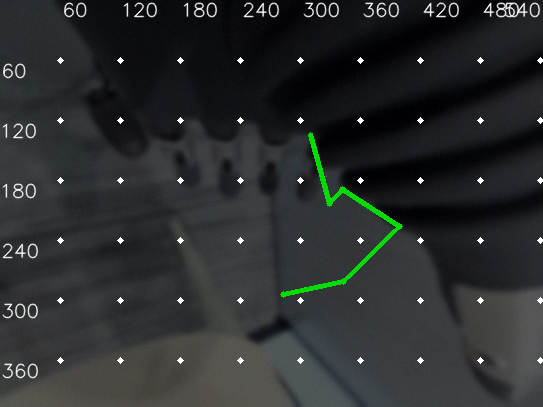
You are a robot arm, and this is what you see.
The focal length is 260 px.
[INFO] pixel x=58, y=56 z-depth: 165 mm
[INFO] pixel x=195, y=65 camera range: 67 mm
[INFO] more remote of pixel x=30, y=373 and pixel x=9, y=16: pixel x=30, y=373
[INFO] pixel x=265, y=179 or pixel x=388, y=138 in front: pixel x=388, y=138
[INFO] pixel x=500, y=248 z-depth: 64 mm
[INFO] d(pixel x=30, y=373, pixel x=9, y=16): 792 mm
